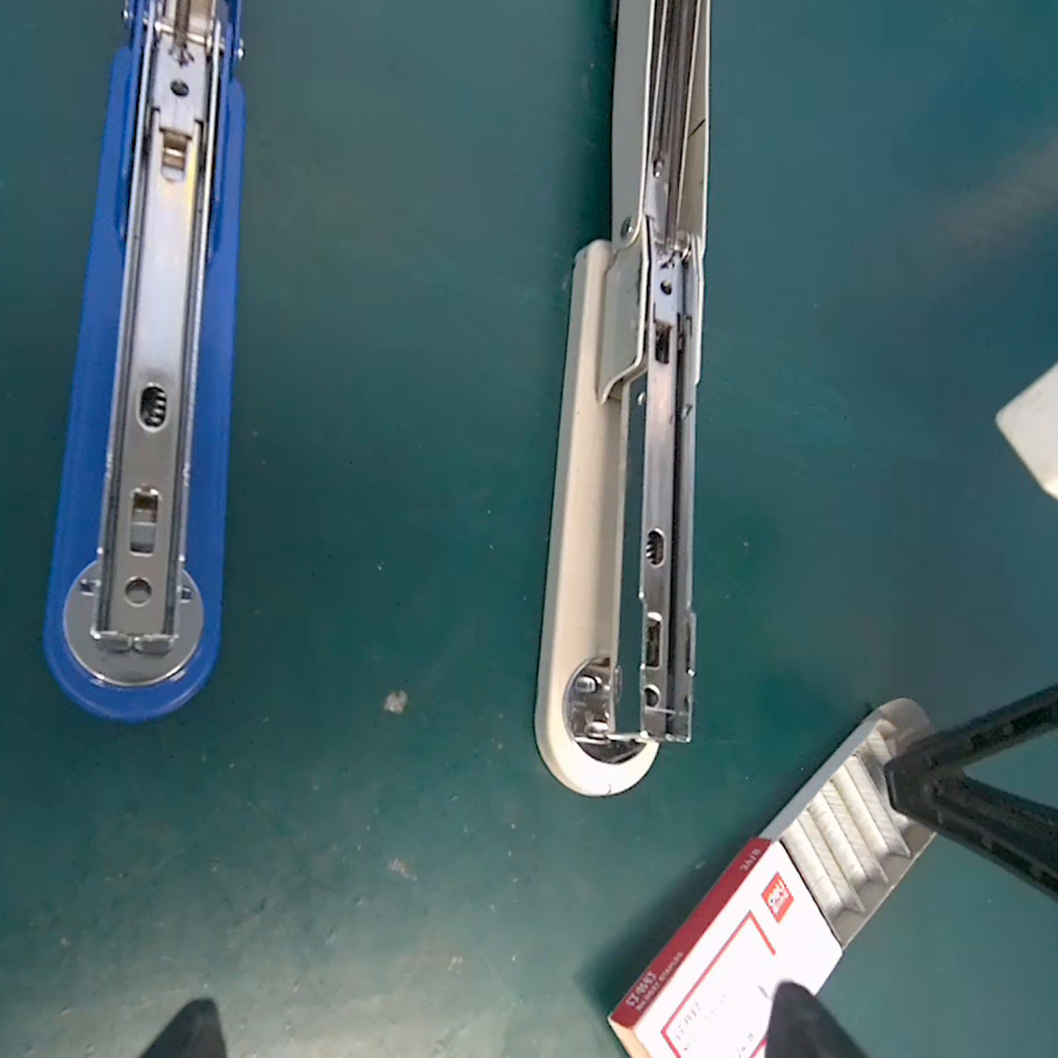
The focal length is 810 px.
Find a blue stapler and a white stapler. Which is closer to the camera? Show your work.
Blue stapler: at (150, 330), depth ~ 16.9 cm
White stapler: at (589, 492), depth ~ 23.3 cm
Compare the depths: 16.9 < 23.3
Closer: blue stapler
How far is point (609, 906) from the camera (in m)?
0.22
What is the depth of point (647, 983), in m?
0.21
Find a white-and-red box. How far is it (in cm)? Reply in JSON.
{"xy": [713, 993], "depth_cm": 21.5}
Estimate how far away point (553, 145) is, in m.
0.25
